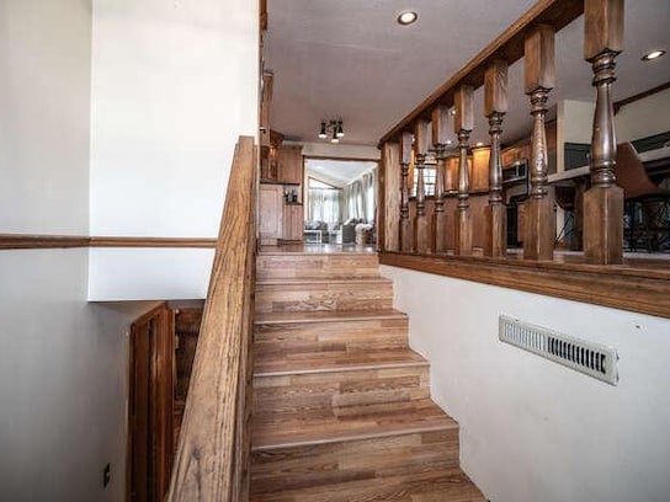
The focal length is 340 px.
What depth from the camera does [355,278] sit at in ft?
7.55

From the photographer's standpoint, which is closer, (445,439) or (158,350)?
(445,439)

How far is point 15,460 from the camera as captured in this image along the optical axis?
1201 millimetres

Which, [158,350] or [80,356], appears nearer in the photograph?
[80,356]

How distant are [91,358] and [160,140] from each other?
4.34ft

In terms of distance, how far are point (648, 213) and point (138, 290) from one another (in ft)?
12.1

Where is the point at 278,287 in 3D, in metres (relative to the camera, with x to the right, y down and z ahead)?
(-0.34, 0.22, 2.03)

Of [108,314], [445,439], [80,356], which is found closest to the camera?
[445,439]

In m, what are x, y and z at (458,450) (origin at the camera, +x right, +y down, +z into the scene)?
(0.51, 0.84, 1.43)

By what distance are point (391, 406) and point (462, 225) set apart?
903mm

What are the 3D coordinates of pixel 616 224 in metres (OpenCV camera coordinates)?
(0.74, -0.07, 0.92)

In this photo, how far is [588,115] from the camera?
15.6 feet

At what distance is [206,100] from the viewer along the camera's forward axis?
200 cm

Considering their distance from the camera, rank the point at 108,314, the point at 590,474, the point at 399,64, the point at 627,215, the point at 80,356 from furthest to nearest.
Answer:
1. the point at 399,64
2. the point at 627,215
3. the point at 108,314
4. the point at 80,356
5. the point at 590,474

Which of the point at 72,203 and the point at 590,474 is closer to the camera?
the point at 590,474

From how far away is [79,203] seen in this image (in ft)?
5.74

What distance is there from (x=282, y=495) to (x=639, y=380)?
46.3 inches

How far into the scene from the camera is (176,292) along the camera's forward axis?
204 centimetres

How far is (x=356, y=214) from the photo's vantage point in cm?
1289

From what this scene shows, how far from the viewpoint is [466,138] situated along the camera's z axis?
61.4 inches

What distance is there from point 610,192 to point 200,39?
2.17 meters

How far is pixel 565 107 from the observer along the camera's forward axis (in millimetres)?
4698

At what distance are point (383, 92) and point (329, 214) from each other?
10743mm
